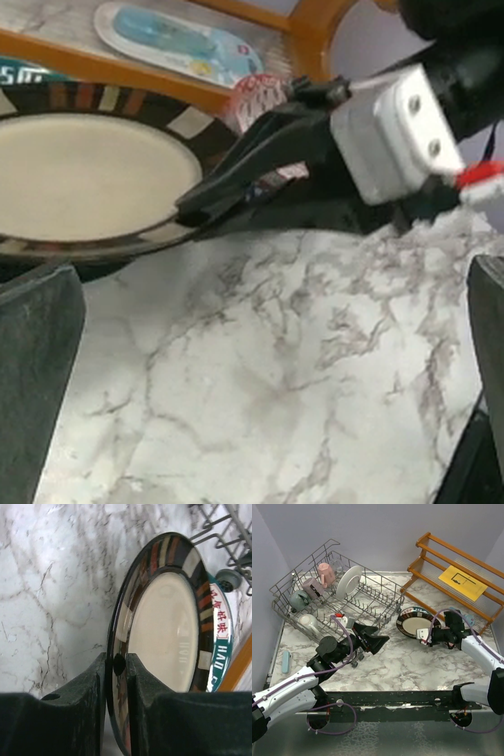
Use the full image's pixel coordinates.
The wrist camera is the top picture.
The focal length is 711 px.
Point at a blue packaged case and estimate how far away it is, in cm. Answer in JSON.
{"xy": [176, 40], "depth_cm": 64.4}
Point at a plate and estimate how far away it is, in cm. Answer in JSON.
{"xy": [58, 176], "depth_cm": 45.8}
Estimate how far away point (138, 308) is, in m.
0.45
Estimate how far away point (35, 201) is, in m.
0.43
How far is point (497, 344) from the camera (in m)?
0.13
